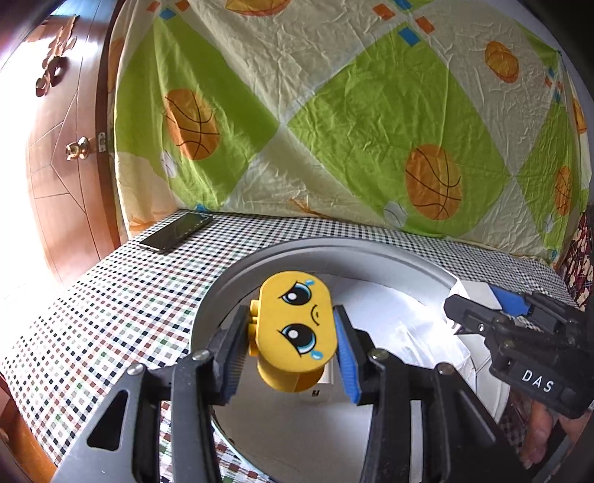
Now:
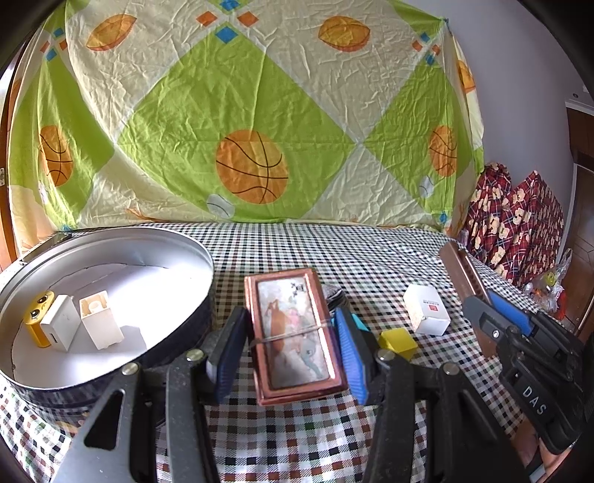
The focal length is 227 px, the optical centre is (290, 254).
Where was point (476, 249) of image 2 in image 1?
[570, 287]
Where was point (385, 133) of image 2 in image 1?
[530, 169]
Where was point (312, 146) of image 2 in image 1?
[482, 173]
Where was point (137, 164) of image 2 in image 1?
[313, 153]
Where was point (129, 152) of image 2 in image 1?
[304, 138]
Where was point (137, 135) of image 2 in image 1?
[318, 122]
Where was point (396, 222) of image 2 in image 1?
[523, 252]
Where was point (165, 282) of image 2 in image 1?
[397, 304]
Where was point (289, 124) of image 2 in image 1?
[468, 148]
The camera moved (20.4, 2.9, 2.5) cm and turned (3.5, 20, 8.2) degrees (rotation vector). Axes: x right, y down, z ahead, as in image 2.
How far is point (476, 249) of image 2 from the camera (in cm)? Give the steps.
Match in image 1: (570, 287)
Lens distortion: too large to triangulate
Depth by eye ≈ 59.5 cm
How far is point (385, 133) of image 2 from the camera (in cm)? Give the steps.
Match in image 1: (530, 169)
Lens distortion: too large to triangulate
Depth by eye ≈ 46.1 cm
